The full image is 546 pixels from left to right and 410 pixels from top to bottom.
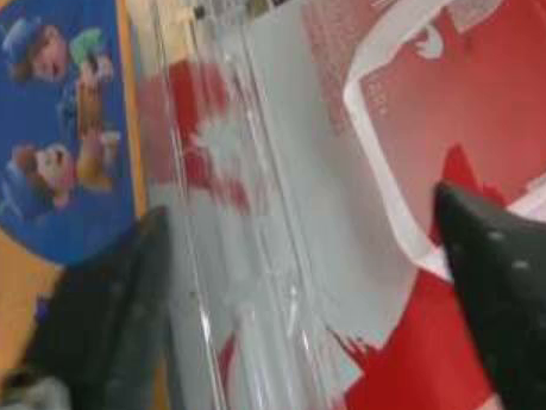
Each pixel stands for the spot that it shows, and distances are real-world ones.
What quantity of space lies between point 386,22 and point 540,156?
9.7cm

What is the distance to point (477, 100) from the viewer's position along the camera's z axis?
1.062ft

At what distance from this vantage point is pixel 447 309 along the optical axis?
309mm

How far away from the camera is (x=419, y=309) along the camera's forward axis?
313 millimetres

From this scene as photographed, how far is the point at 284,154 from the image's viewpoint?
14.38 inches

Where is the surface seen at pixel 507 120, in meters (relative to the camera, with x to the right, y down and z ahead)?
(0.126, -0.034, 0.314)

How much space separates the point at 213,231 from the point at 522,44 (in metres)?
0.200

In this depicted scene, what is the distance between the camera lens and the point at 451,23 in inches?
13.48

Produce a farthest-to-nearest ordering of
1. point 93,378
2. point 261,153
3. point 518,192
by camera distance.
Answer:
point 261,153 → point 518,192 → point 93,378

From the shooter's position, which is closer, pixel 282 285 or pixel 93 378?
pixel 93 378

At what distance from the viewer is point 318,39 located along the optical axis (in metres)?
0.392

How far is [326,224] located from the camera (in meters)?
0.339

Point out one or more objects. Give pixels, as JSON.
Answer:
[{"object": "blue cartoon sticker", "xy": [27, 117]}]

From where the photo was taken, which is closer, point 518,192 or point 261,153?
point 518,192

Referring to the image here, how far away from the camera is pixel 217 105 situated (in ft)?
1.312

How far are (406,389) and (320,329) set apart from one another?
5.2 centimetres

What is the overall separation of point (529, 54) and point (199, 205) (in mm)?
210

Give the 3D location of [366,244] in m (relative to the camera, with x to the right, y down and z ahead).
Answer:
(0.053, 0.017, 0.326)
